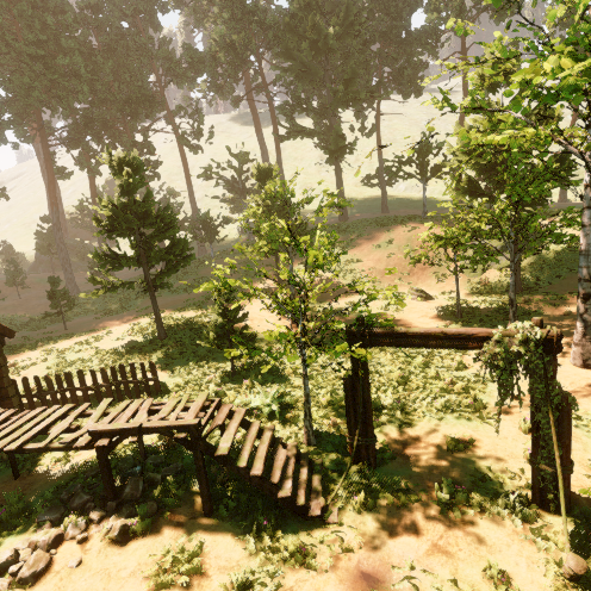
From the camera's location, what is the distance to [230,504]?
7921 millimetres

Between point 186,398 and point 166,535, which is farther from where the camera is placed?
point 186,398

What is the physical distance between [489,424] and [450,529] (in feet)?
12.2

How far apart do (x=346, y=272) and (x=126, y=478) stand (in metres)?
22.6

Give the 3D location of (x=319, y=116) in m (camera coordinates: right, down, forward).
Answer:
(2.56, -18.88, 39.95)

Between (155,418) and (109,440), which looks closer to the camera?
(109,440)

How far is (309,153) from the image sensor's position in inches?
2790

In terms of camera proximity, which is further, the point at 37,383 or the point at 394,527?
the point at 37,383

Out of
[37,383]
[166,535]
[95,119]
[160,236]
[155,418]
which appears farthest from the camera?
[95,119]

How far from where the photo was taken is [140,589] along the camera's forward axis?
6.46 meters

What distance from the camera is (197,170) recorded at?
6858cm

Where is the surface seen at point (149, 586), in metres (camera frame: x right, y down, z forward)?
(-2.44, 4.86, 6.41)

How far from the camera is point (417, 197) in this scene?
46797 millimetres

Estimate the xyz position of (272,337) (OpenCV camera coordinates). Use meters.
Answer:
(-0.45, 0.80, 7.29)

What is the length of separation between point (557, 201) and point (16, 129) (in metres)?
53.2

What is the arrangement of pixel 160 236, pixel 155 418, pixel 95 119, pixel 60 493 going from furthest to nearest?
pixel 95 119 > pixel 160 236 > pixel 60 493 > pixel 155 418

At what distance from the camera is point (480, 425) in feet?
32.9

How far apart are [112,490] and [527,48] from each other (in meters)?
15.7

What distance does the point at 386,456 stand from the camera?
9147 mm

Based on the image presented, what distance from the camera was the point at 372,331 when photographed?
8.03 m

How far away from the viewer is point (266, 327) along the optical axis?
63.8ft

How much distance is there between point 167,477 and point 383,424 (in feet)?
18.2

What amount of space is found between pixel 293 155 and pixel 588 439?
68.8 m
